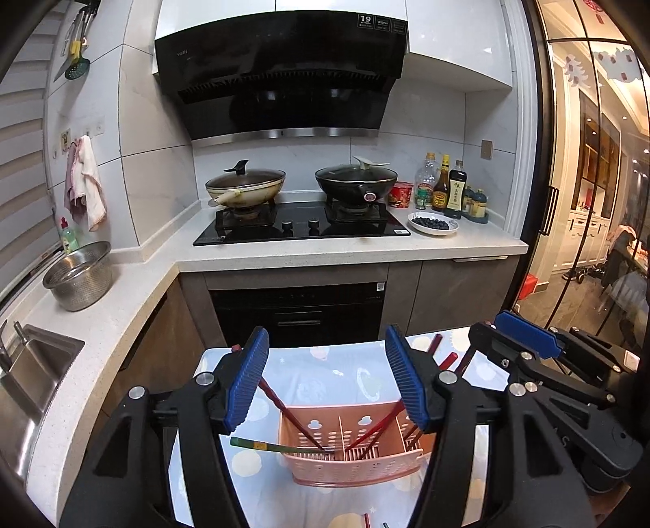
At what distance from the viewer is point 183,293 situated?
74.3 centimetres

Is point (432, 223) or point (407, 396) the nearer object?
point (407, 396)

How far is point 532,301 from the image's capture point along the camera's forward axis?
1.71m

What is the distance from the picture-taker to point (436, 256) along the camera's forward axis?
0.77 m

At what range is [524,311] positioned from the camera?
1.60 metres

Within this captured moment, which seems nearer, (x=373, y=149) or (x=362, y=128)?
(x=362, y=128)

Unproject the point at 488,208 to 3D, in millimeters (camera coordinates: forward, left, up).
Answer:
(1025, -807, 272)

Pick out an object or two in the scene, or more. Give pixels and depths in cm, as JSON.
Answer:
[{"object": "pink utensil caddy", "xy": [358, 467], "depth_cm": 18.6}, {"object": "green-handled stick", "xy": [264, 446], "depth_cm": 15.5}]

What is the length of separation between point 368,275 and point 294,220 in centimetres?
37.7

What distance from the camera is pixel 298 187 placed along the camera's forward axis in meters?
1.20

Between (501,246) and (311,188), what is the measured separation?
91.1 cm

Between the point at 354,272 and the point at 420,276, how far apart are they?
0.791 feet

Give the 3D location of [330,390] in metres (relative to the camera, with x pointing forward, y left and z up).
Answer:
(0.393, -0.009, -0.218)

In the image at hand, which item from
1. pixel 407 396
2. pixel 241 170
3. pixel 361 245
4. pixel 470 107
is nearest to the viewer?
pixel 407 396

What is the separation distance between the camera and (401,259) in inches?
30.07

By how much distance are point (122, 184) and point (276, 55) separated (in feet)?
2.15

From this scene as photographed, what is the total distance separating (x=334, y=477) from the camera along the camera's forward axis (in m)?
0.21

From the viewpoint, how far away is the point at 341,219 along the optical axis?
94.4cm
